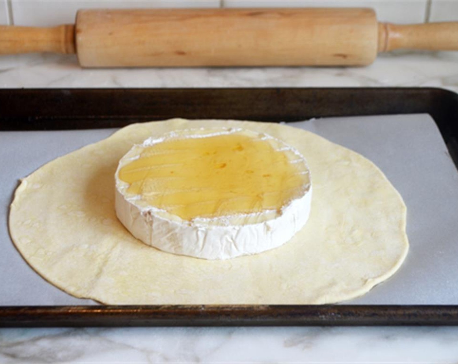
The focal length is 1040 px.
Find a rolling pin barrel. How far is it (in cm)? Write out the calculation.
Pixel: (224, 38)
Endpoints: (75, 38), (375, 35)
Size in the image = √((375 − 75)² + (38 − 35)²) = 300 px
Physical size ≈ 25.9 cm
Distance = focal length × physical size / size in the image = 1040 × 25.9 / 300 = 89.8 cm
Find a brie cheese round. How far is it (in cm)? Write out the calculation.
Pixel: (214, 192)
Endpoints: (116, 192), (311, 192)
Size in the image = 311 − 116 = 195 px
Physical size ≈ 13.0 cm
Distance = focal length × physical size / size in the image = 1040 × 13.0 / 195 = 69.3 cm
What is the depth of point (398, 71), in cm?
94.5
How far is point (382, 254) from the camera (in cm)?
68.6
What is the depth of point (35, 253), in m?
0.68
